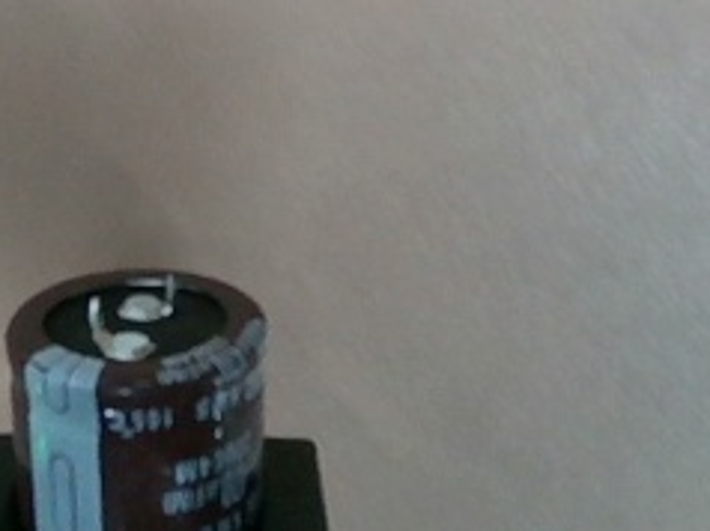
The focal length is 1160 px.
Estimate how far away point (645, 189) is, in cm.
18.6
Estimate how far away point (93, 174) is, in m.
0.19
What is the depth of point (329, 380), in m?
0.20
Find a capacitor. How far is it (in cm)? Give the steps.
Location: (132, 362)
Edge pixels: (25, 498), (258, 498)
Apparent size = 258 − 25 = 233 px
Real size ≈ 2.6 cm
Distance = focal length × real size / apparent size = 1160 × 2.6 / 233 = 12.9 cm
